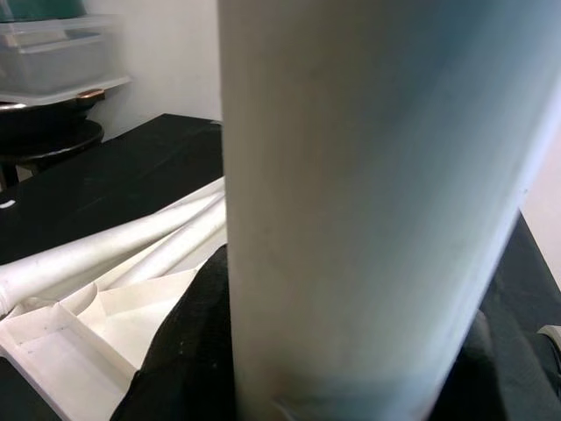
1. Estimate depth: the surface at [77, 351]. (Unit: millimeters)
295mm
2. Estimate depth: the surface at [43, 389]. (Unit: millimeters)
270mm
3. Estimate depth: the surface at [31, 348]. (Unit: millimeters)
298mm
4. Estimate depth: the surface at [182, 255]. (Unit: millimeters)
397mm
